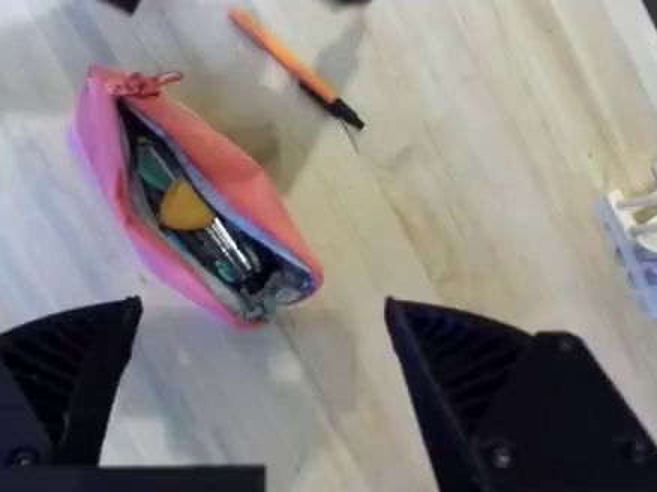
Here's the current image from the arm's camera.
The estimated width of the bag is 10 cm.
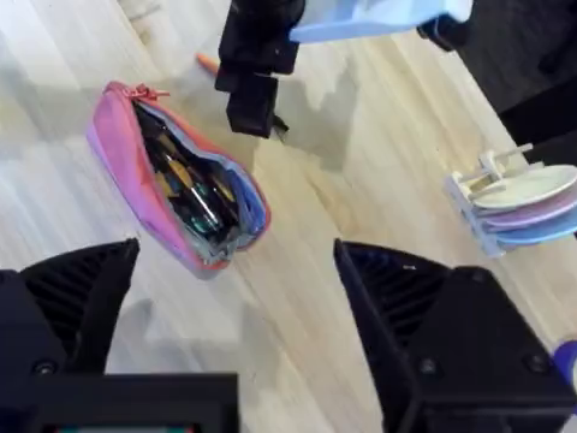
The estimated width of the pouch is 10 cm.
